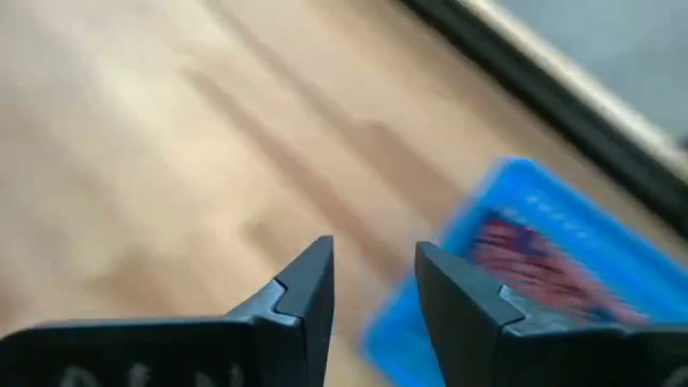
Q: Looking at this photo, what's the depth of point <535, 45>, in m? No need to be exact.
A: 0.22 metres
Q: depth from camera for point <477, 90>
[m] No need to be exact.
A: 0.23 metres
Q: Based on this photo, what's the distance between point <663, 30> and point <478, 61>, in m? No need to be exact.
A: 0.12 metres
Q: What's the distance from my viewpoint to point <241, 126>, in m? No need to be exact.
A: 0.23 metres
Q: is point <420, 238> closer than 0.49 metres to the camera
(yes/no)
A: yes
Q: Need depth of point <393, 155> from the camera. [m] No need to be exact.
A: 0.22 metres
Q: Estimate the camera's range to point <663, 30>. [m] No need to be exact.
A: 0.23 metres
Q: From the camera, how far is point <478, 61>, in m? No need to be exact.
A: 0.23 metres
